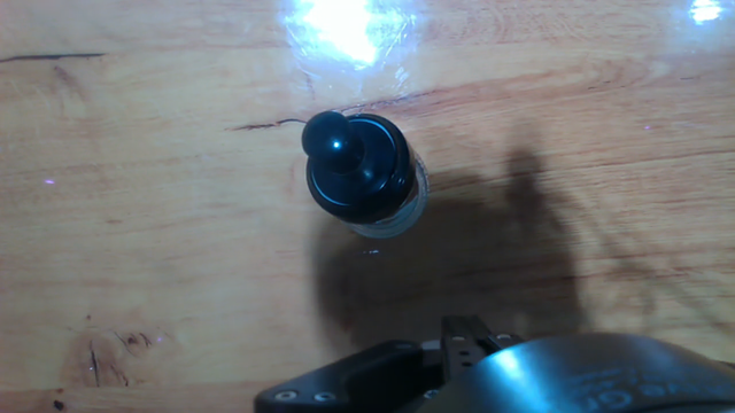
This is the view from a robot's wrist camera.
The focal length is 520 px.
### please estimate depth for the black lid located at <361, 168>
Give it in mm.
The black lid located at <361, 168> sits about 284 millimetres away.

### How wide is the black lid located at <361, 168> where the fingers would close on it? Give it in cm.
Around 6.2 centimetres across.

